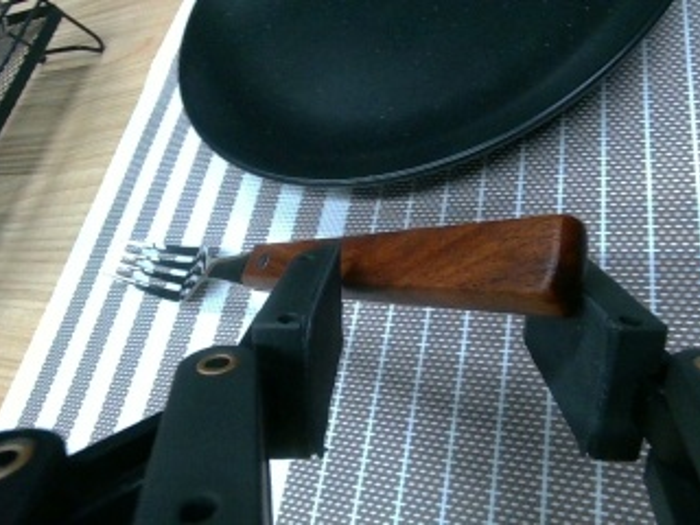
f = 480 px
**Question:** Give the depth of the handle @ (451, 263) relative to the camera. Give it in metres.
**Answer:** About 0.086m.

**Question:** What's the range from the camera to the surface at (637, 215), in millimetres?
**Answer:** About 134mm.

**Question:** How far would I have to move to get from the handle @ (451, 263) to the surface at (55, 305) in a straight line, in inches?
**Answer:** About 8.5in.

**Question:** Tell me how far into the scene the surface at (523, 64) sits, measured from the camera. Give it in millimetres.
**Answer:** About 160mm.

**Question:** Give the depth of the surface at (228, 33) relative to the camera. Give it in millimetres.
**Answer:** About 232mm.

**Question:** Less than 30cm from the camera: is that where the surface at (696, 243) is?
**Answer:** Yes.

